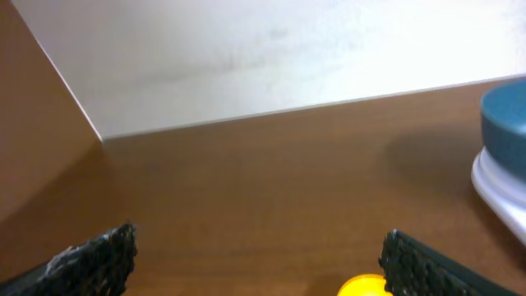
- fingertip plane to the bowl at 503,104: 0.230 meters
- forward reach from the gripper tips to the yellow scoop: 0.074 meters
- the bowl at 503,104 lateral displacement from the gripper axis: 0.281 meters to the right
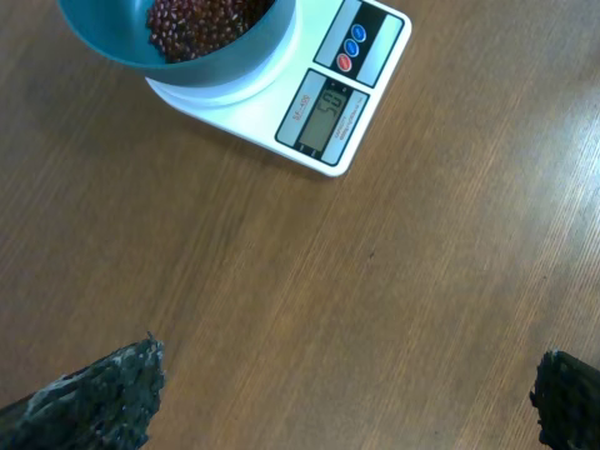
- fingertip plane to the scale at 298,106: 0.269 meters
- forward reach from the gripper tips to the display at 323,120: 0.263 meters
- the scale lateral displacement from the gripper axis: 0.047 meters to the left
